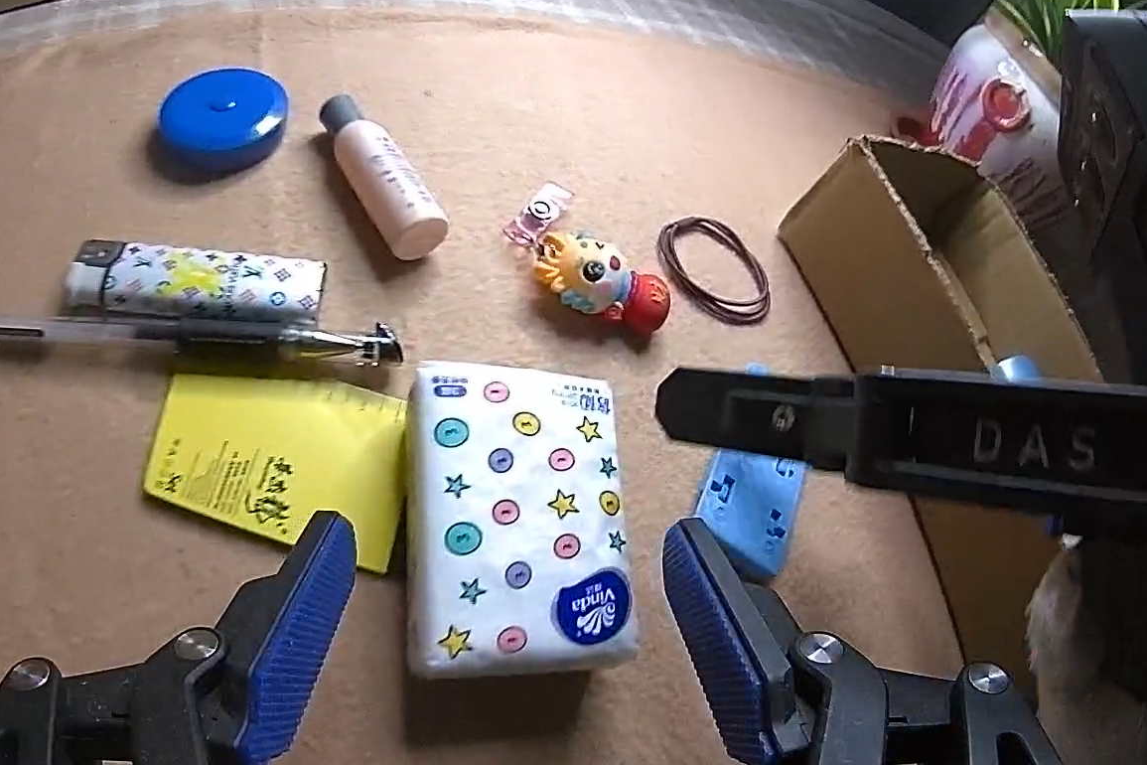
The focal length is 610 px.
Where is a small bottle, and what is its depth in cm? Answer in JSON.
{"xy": [383, 182], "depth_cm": 18.8}
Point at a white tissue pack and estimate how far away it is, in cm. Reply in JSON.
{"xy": [522, 520], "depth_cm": 13.7}
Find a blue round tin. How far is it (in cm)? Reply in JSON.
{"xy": [224, 117], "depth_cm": 18.9}
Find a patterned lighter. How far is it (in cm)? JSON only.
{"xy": [200, 286], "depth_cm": 15.9}
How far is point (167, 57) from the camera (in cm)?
21.2
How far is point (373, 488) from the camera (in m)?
0.158
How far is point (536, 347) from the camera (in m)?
0.196
